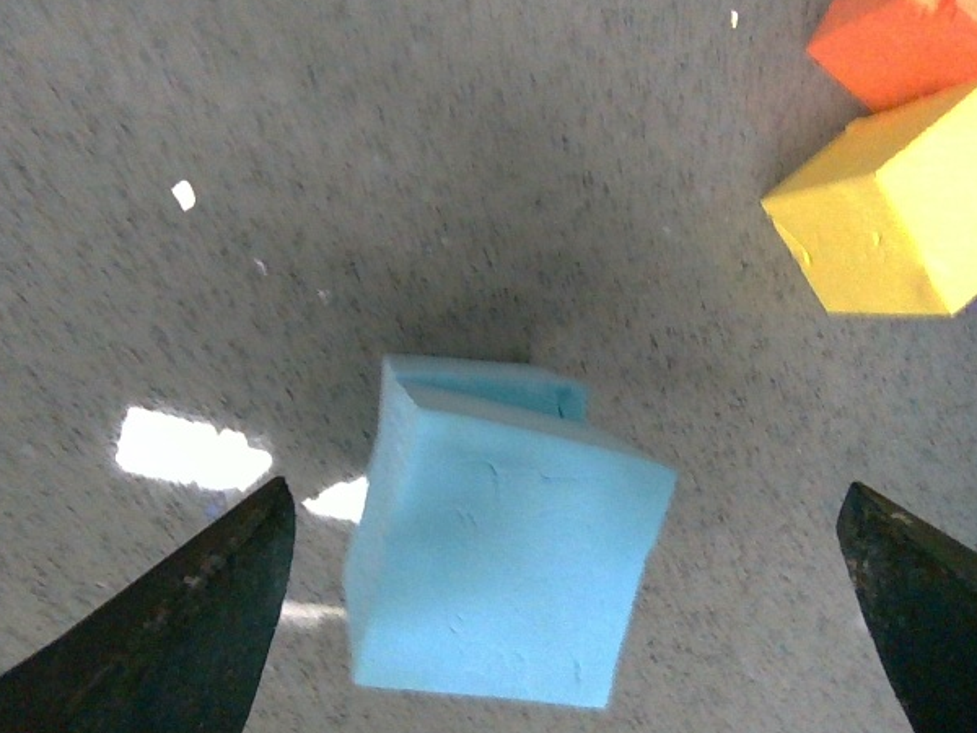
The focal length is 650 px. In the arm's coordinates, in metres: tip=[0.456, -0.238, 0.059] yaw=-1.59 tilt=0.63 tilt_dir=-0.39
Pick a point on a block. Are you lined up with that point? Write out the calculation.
Block: at (901, 220)
Going straight down, the gripper lands at: (510, 488)
Error right in the image: about 0.145 m
Error up in the image: about 0.084 m
Image right, in the arm's axes = (cos(yaw), sin(yaw)) = (cos(-1.59), sin(-1.59)) = (-0.019, -1.000)
Image up, in the arm's axes = (-sin(yaw), cos(yaw)) = (1.000, -0.019)
Move = error right * image right + error up * image up = 0.145 * (-0.019, -1.000) + 0.084 * (1.000, -0.019) = (0.081, -0.147) m
Goal = tip + move = (0.456, -0.238) + (0.081, -0.147) = (0.537, -0.385) m
Distance to move = sqrt(0.081^2 + (-0.147)^2) = 0.168 m
Lined up (within 0.02 m)? 0.168 >= 0.02, so no
